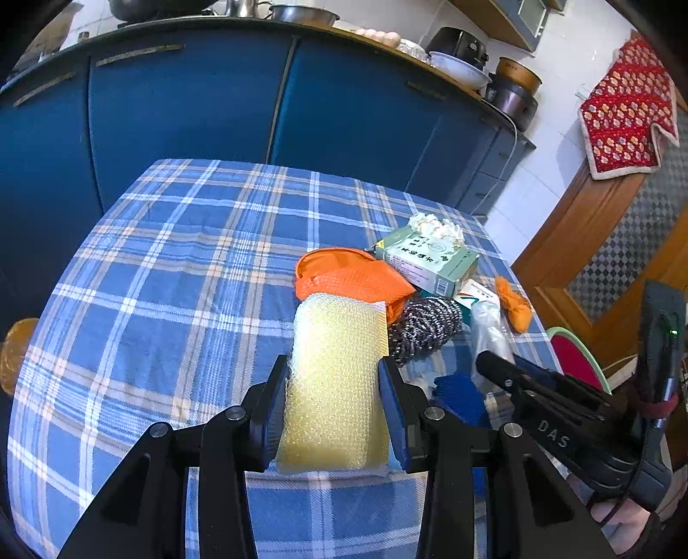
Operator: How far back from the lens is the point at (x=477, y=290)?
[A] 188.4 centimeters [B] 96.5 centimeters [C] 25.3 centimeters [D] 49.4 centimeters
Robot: C
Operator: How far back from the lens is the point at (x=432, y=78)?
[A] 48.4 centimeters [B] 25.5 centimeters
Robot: A
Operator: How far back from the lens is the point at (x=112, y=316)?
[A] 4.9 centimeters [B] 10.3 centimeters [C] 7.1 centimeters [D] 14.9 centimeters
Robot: D
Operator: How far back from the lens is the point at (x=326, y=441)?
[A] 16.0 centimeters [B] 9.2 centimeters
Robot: B
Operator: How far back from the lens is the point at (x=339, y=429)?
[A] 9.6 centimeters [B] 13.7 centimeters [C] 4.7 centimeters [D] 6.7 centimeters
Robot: A
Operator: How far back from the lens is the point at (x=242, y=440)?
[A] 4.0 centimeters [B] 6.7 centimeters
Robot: B
